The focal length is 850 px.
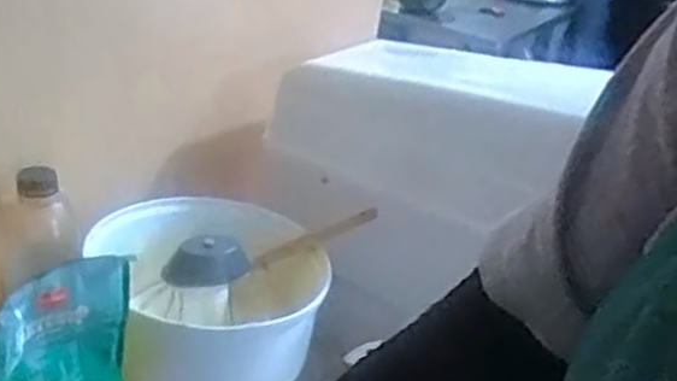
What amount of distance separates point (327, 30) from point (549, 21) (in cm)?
138.4

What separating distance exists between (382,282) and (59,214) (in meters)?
0.411

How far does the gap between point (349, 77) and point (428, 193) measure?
16.9 centimetres

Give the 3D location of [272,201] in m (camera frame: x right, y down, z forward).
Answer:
(-0.094, 0.017, 1.191)

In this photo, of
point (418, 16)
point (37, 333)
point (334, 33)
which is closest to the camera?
point (37, 333)

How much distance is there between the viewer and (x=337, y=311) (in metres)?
1.057

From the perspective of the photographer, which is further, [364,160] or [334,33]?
[334,33]

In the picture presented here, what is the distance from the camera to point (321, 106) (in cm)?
105.3

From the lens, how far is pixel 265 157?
1194mm

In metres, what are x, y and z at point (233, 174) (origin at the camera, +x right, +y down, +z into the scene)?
(-0.148, -0.021, 1.171)

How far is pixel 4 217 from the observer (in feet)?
2.816

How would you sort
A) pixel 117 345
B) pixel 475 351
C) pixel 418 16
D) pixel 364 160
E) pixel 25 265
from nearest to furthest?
pixel 475 351 → pixel 117 345 → pixel 25 265 → pixel 364 160 → pixel 418 16

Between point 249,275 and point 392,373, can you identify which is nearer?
point 392,373

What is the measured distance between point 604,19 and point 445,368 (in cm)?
222.2

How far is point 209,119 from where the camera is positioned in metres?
1.204

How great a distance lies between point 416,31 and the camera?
7.661 ft

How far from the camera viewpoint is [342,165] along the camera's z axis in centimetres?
105.8

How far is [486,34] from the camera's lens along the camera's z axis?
2432mm

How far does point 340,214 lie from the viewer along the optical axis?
1.059 metres

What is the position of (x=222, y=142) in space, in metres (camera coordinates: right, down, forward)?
(-0.162, -0.064, 1.170)

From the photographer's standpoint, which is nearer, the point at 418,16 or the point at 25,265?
the point at 25,265

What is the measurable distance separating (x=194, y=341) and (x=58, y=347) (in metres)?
0.171

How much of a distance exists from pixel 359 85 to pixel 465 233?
8.68 inches
